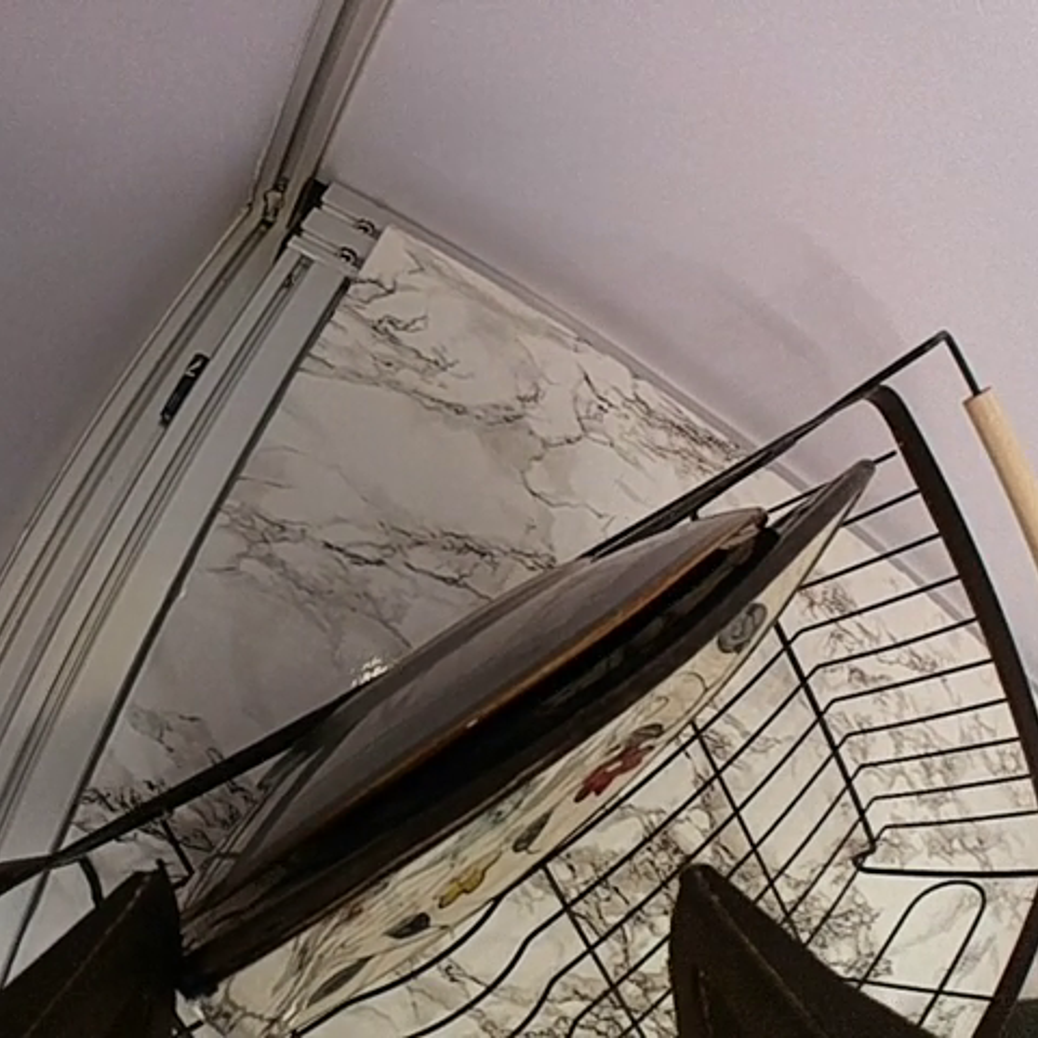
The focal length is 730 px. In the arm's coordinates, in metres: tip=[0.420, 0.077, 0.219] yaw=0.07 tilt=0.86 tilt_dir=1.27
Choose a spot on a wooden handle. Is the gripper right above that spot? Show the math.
Wooden handle: pixel (987, 411)
Where the gripper would land: (224, 833)
Offset right in the picture ≈ 0.305 m
Offset up in the picture ≈ 0.163 m
Picture right, in the arm's axes = (cos(yaw), sin(yaw)) = (cos(0.07), sin(0.07)) = (0.998, 0.070)
Picture up, in the arm's axes = (-sin(yaw), cos(yaw)) = (-0.070, 0.998)
Move = offset right · picture right + offset up · picture up = 0.305 · (0.998, 0.070) + 0.163 · (-0.070, 0.998) = (0.293, 0.184) m
New position = tip + move = (0.420, 0.077) + (0.293, 0.184) = (0.713, 0.261) m
Distance to move = √(0.293² + 0.184²) = 0.346 m
Lined up (within 0.02 m)? 0.346 ≥ 0.02, so no
